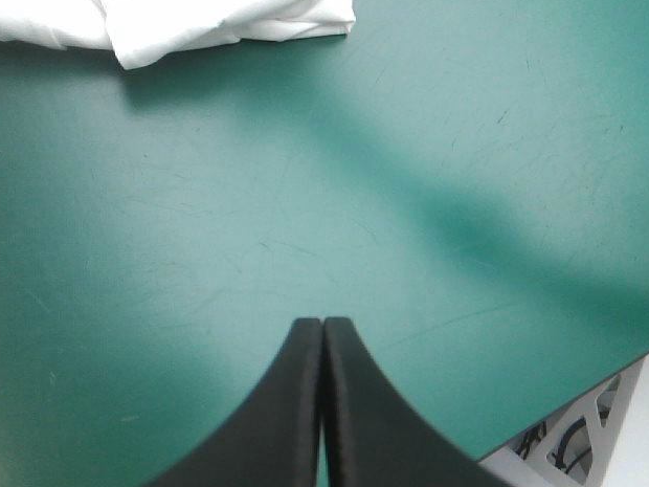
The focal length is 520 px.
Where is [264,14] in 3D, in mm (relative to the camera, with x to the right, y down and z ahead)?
(-44, -170, 376)

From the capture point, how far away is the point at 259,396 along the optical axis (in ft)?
0.28

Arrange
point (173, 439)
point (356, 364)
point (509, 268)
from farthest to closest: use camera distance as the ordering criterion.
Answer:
1. point (509, 268)
2. point (173, 439)
3. point (356, 364)

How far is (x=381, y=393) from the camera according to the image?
0.09 metres

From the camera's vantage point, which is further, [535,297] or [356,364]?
[535,297]

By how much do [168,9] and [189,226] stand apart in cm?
15.0

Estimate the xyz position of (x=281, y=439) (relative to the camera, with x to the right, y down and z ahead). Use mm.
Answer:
(-6, 27, 72)

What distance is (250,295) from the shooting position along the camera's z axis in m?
0.36

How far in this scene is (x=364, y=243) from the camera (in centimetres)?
38.8

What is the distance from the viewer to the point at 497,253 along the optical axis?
0.42 meters

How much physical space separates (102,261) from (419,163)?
0.25 metres

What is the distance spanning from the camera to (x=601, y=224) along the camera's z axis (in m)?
0.45

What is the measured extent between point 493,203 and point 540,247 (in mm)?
53

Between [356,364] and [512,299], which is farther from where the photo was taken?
[512,299]

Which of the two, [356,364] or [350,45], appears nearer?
[356,364]

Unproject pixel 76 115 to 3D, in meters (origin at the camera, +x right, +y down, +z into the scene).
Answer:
(-0.168, -0.087, 0.349)

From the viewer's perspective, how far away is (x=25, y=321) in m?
0.32

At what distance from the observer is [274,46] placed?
0.40 meters

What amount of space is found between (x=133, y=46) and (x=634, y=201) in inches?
17.13

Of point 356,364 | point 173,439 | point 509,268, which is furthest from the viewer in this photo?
point 509,268

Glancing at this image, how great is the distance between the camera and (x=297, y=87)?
0.40 m

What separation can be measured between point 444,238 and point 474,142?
3.57 inches

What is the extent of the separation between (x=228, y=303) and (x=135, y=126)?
0.14m
